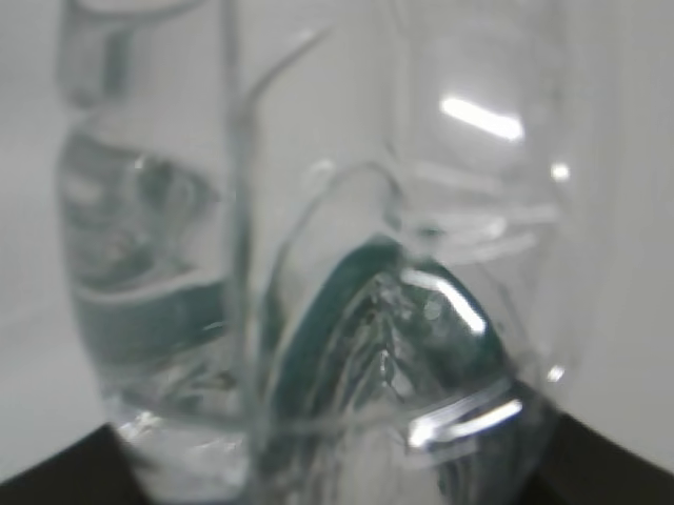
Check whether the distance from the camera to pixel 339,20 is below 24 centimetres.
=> no
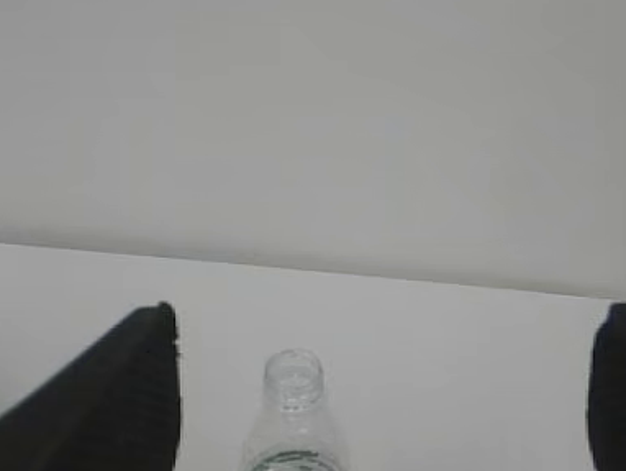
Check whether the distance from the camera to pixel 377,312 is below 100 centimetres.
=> yes
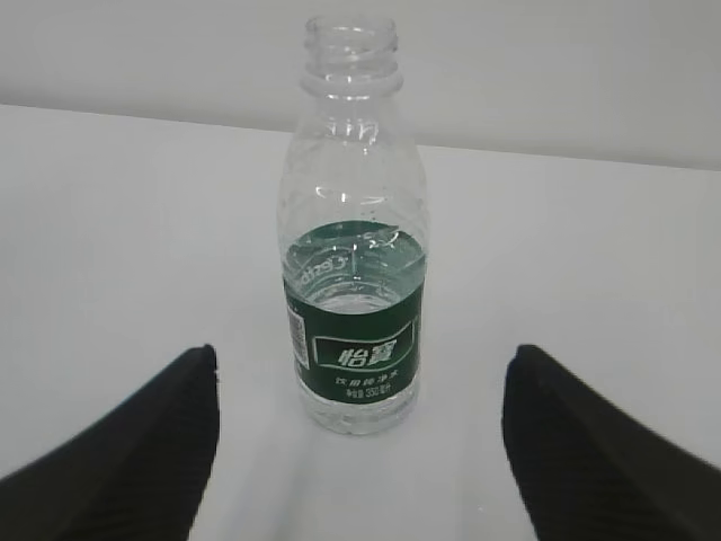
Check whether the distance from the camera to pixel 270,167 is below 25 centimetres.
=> no
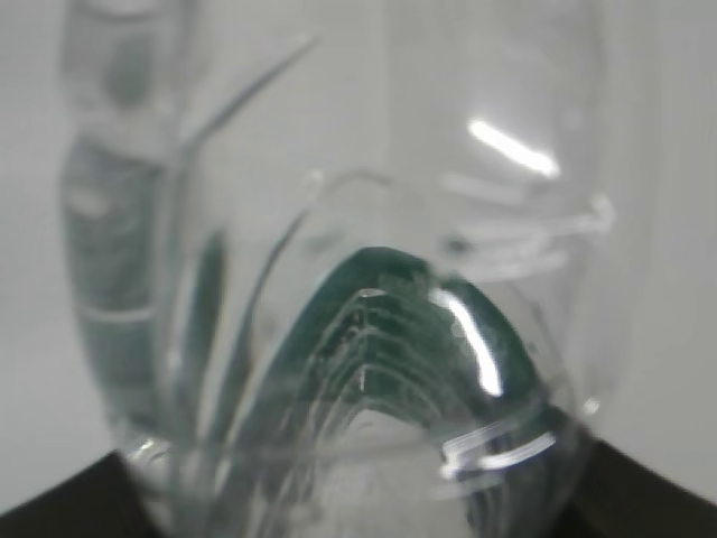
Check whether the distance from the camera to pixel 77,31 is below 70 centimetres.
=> yes
